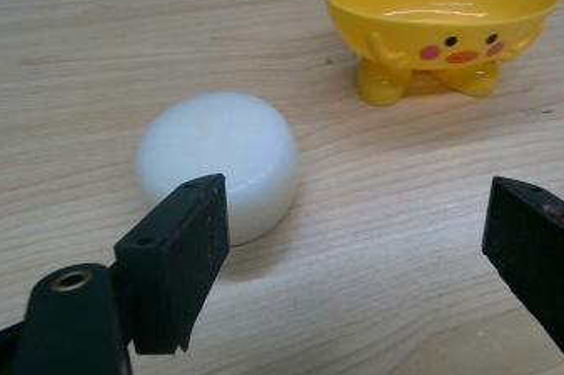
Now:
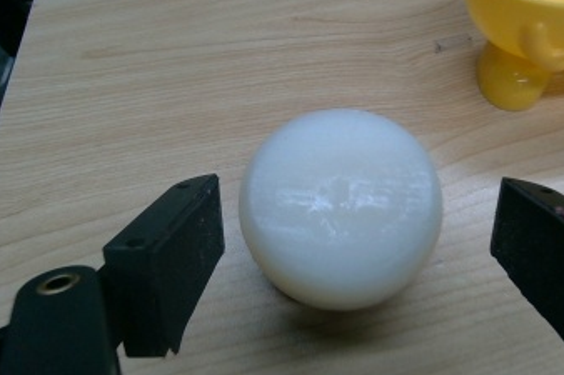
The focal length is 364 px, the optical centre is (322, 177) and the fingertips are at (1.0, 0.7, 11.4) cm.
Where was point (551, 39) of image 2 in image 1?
[386, 44]
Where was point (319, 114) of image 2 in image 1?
[202, 97]
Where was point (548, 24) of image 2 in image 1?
[380, 33]
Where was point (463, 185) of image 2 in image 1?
[334, 159]
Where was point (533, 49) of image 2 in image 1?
[377, 53]
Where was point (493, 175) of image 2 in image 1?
[360, 152]
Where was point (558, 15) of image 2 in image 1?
[384, 26]
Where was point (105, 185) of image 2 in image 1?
[29, 162]
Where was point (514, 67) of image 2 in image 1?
[378, 72]
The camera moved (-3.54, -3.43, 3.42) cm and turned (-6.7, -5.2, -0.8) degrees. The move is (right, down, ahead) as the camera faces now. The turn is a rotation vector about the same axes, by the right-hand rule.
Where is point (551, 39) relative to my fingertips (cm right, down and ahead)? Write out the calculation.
In image 1: (386, 44)
Lens distortion: small
Without the rotation = (386, 44) rotated by (6.7, 5.2, 0.8) degrees = (427, -9)
Parallax in x = 427 − 551 = -124 px
Pixels from centre = 427 − 322 = 105 px
Depth = (focal length × move right − pixels from centre × move ahead) / parallax = (364 × (-3.54) − 105 × 3.42) / (-124) = (-1288.56 − 359.1) / (-124) = -1647.66 / (-124) = 13.3 cm
Right of the camera = (x − centre x) × depth / focal length = (551 − 322) × 13.3 / 364 = 8.4 cm
Down from the camera = (y − centre y) × depth / focal length = (39 − 177) × 13.3 / 364 = -5.0 cm
From the fingertips = (right, down, depth) − fingertips = (8.4, -5.0, 13.3) − (1.0, 0.7, 11.4) = (7.4, -5.7, 1.9) cm
Between the fingers? no
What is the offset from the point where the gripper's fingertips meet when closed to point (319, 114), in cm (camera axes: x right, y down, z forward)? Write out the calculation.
In image 1: (202, 97)
Lens distortion: small
Without the rotation = (202, 97) rotated by (6.7, 5.2, 0.8) degrees = (236, 52)
Parallax in x = 236 − 319 = -83 px
Pixels from centre = 236 − 322 = -86 px
Depth = (focal length × move right − pixels from centre × move ahead) / parallax = (364 × (-3.54) − (-86) × 3.42) / (-83) = (-1288.56 − (-294.12)) / (-83) = -994.44 / (-83) = 12.0 cm
Right of the camera = (x − centre x) × depth / focal length = (319 − 322) × 12.0 / 364 = -0.1 cm
Down from the camera = (y − centre y) × depth / focal length = (114 − 177) × 12.0 / 364 = -2.1 cm
From the fingertips = (right, down, depth) − fingertips = (-0.1, -2.1, 12.0) − (1.0, 0.7, 11.4) = (-1.1, -2.8, 0.6) cm
Between the fingers? no
